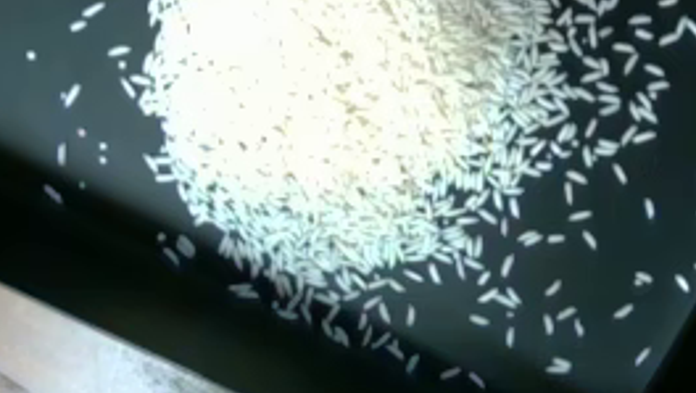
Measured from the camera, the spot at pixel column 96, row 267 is 10 inches away.
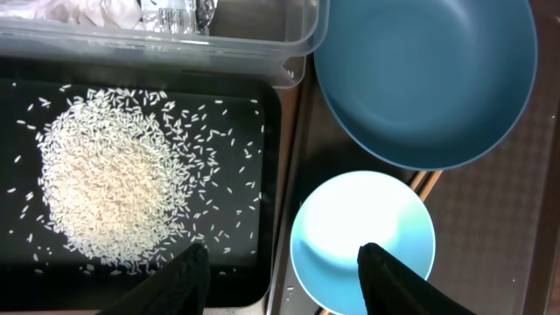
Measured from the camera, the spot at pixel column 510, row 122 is 10 inches away.
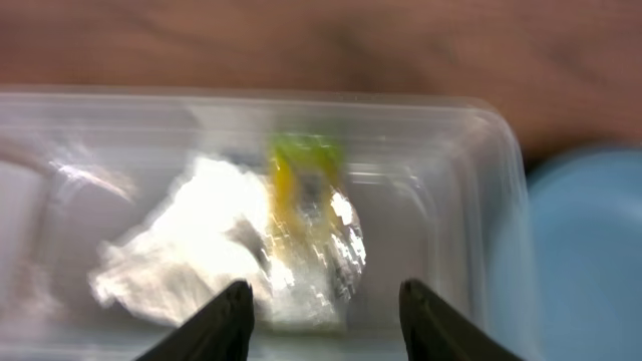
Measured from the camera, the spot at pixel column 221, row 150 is 10 inches away.
